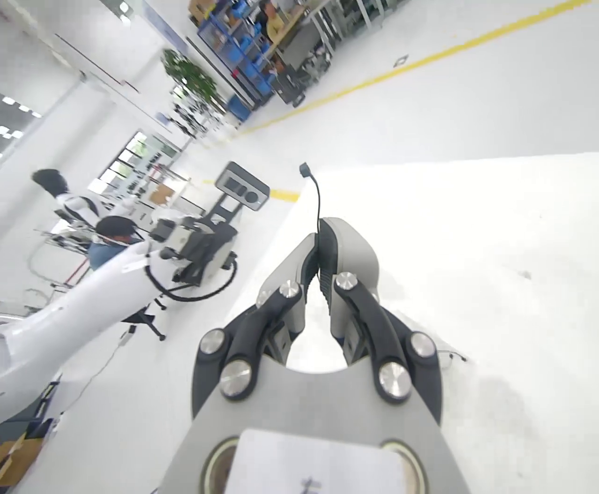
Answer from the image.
**From where the camera is, is the surface at (x=260, y=168) the more distant one compared to the surface at (x=149, y=71)?
Options: Yes | No**
No

**What's the depth of the surface at (x=197, y=447) in this frame?
Options: 0.05m | 0.01m | 0.09m | 0.02m**
0.05m

**Camera-wise, the surface at (x=468, y=366) or the surface at (x=307, y=75), which is closer?
Options: the surface at (x=468, y=366) | the surface at (x=307, y=75)**
the surface at (x=468, y=366)

**Estimate how far from the lens the surface at (x=383, y=263) is.
Options: 0.17m | 1.57m | 0.75m | 0.36m**
0.36m

**Distance of the surface at (x=279, y=90) from the lens?
Options: 3.52m | 11.20m | 1.97m | 6.28m**
3.52m

**How far from the surface at (x=307, y=75) is the surface at (x=383, y=263)?
Options: 2.04m | 4.03m**
4.03m

